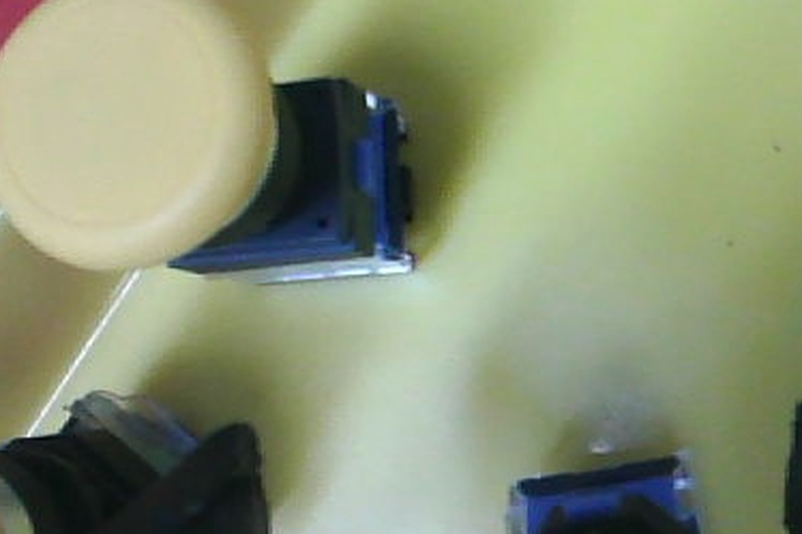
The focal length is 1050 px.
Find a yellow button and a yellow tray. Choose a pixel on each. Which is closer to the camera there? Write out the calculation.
Yellow button: pixel (129, 112), depth ~ 13.2 cm
Yellow tray: pixel (788, 37), depth ~ 19.5 cm
Compare the depths: 13.2 < 19.5
Closer: yellow button
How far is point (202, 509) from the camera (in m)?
0.095
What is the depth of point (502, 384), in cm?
19.4
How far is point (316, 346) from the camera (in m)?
0.202
